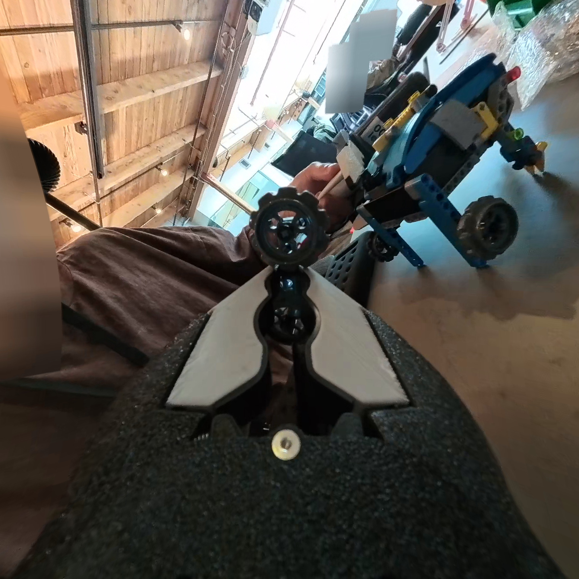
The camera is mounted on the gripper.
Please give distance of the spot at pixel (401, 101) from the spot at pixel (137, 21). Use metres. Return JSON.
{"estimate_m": 4.492}
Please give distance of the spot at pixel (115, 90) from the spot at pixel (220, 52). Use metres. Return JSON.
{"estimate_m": 2.296}
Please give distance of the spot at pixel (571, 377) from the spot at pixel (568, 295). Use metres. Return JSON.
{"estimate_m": 0.046}
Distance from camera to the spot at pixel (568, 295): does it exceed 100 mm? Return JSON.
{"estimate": true}
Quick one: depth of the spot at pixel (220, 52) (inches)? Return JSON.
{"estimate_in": 170.3}
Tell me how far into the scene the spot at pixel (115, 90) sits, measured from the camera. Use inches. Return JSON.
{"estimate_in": 122.8}
